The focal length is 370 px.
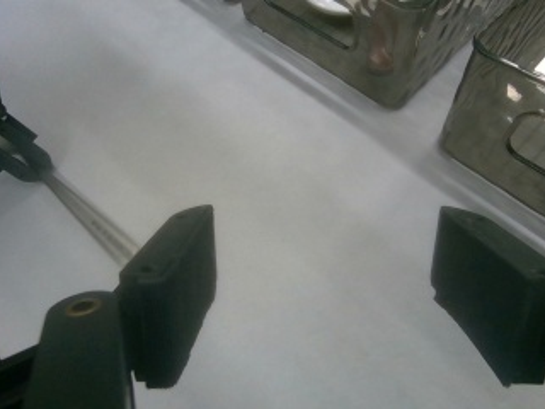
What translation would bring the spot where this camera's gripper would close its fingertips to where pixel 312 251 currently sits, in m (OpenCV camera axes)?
(0.008, 0.020, 0.095)

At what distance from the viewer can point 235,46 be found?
0.284 m

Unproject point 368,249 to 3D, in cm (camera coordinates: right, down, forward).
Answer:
(5.3, 2.5, 20.2)

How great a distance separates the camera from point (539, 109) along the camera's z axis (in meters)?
0.151

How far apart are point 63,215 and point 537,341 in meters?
0.254

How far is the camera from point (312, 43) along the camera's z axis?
0.810ft

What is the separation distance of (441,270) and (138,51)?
0.946ft

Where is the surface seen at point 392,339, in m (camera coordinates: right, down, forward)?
(0.060, 0.067, 0.181)

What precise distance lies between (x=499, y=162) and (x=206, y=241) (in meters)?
0.171

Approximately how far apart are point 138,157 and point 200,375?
145 mm

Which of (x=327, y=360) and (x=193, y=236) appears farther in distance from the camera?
(x=327, y=360)

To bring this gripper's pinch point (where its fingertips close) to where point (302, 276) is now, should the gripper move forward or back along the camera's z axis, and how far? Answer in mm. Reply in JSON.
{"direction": "forward", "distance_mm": 90}

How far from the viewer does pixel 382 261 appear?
7.80 inches

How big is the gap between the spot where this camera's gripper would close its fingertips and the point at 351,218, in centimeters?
10.4

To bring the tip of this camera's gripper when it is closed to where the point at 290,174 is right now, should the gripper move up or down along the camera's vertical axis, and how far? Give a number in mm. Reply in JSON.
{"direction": "up", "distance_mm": 25}

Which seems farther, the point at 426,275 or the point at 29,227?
the point at 29,227

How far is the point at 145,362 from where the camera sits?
0.227 ft

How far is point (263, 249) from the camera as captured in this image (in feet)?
0.695

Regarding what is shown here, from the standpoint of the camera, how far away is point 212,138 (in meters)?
0.250

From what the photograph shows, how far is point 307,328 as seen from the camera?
0.622 feet

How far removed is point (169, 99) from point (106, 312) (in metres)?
0.233

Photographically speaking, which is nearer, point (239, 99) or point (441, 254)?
point (441, 254)

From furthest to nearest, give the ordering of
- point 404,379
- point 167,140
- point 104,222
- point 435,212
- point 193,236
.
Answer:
1. point 167,140
2. point 104,222
3. point 435,212
4. point 404,379
5. point 193,236

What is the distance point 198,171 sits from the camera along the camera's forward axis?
0.791ft

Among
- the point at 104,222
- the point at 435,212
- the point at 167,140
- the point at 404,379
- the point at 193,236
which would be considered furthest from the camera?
the point at 167,140

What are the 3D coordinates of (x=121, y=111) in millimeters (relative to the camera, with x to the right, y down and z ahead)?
(-109, -67, 273)

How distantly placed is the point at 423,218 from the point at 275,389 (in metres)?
0.120
